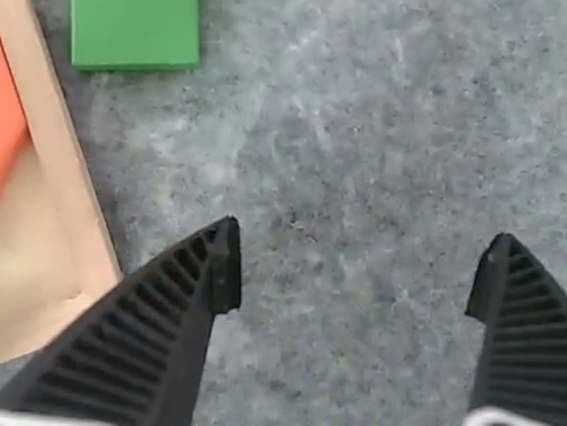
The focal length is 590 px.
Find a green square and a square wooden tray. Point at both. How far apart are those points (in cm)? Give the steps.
Green square: at (132, 5), depth: about 16.9 cm
Square wooden tray: at (56, 125), depth: about 16.3 cm
Gap in the image plane: about 3.9 cm
Depth gap = 16.9 - 16.3 = 0.6 cm
Straight-line distance = sqrt(gap in the image plane^2 + depth gap^2) = sqrt(3.9^2 + 0.6^2) = 3.9 cm
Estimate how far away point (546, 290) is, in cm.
10.3
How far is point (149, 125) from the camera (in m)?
0.173
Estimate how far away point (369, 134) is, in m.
0.178
